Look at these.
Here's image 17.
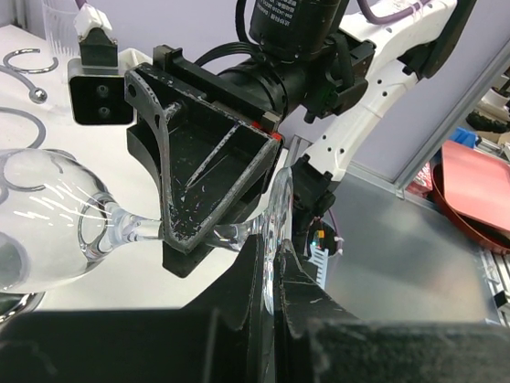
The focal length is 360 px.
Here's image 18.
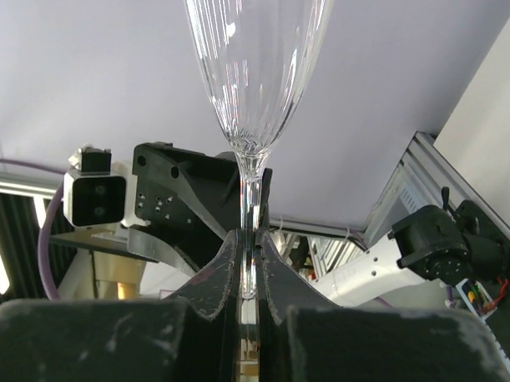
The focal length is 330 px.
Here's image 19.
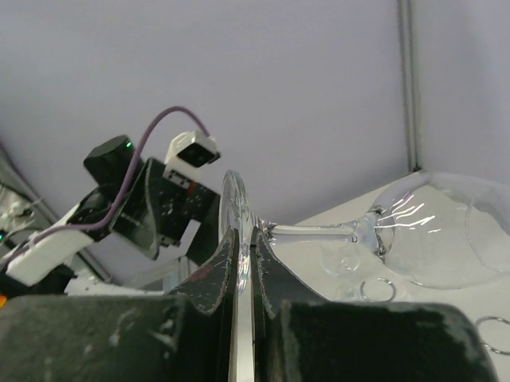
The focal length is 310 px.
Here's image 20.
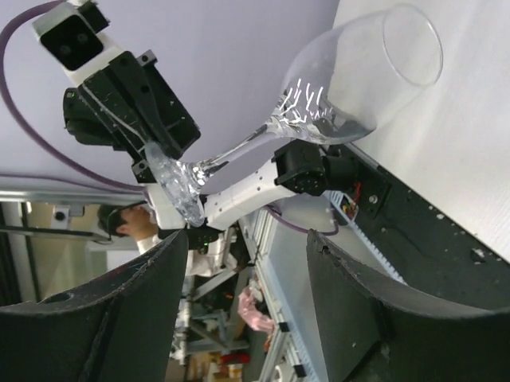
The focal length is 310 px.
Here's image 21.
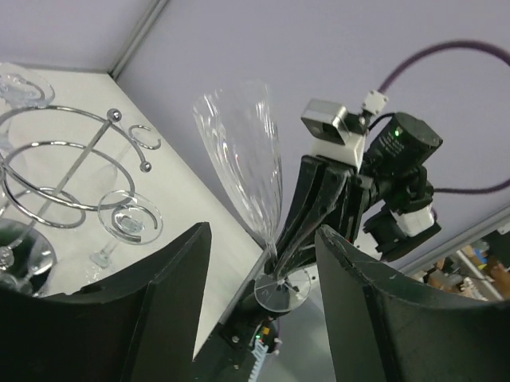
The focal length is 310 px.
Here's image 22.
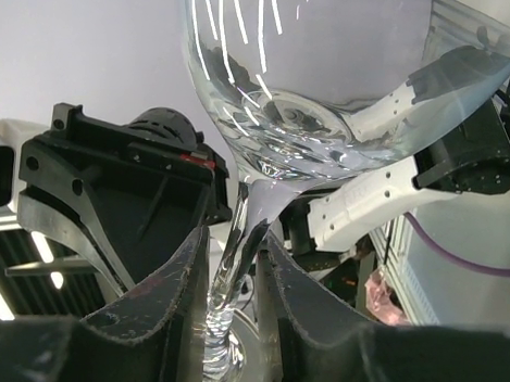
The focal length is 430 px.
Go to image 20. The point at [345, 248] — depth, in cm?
59.3 cm.
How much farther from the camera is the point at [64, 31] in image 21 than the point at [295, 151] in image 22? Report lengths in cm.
62.2 cm.
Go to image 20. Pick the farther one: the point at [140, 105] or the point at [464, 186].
The point at [464, 186].
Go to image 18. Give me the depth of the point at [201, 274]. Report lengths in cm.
9.3 cm.
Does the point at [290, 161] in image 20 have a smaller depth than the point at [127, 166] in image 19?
No.
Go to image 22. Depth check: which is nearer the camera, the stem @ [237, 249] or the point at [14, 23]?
The stem @ [237, 249].
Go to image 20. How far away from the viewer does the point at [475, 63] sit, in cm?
35.8 cm.
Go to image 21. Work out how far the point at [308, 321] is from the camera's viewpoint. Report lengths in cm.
86.2 cm.
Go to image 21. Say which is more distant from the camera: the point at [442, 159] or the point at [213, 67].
The point at [213, 67].
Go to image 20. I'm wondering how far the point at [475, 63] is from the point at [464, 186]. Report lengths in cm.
14.3 cm.
